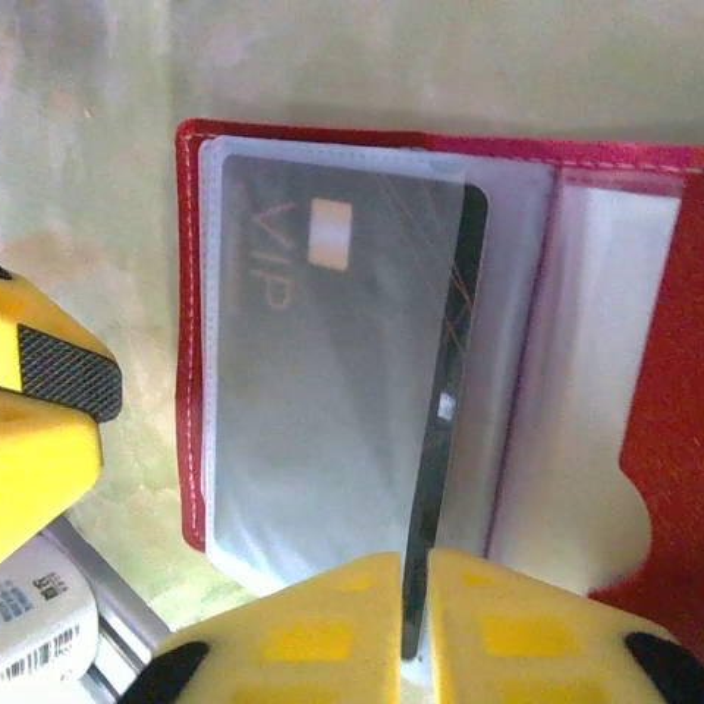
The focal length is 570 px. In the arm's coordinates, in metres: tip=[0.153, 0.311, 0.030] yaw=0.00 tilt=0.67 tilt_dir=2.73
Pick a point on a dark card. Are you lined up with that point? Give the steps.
Dark card: pixel (320, 368)
Where the gripper would land if lowered straight down: (437, 559)
Offset right in the picture ≈ -0.022 m
Offset up in the picture ≈ 0.031 m
Picture right, in the arm's axes = (cos(yaw), sin(yaw)) = (cos(0.00), sin(0.00)) = (1.000, 0.000)
Picture up, in the arm's axes = (-sin(yaw), cos(yaw)) = (0.000, 1.000)
Move = offset right × picture right + offset up × picture up = -0.022 × (1.000, 0.000) + 0.031 × (0.000, 1.000) = (-0.022, 0.031) m
Goal = tip + move = (0.153, 0.311) + (-0.022, 0.031) = (0.131, 0.342) m
Length of the move = √((-0.022)² + 0.031²) = 0.038 m
Lined up (within 0.02 m)? 0.038 ≥ 0.02, so no
